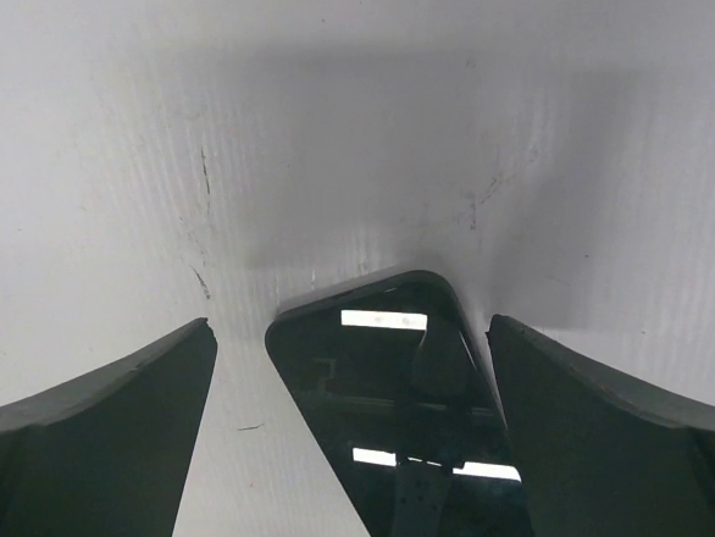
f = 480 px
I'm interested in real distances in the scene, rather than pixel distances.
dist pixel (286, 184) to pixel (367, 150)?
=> 2.9 centimeters.
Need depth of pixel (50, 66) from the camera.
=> 15.5 centimeters.
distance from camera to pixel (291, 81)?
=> 14.0 centimeters.
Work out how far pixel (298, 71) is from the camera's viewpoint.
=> 13.9 centimeters.
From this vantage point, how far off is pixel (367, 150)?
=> 14.3 centimeters.
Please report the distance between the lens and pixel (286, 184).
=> 15.4 centimeters.
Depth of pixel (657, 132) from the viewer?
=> 12.4 centimeters.
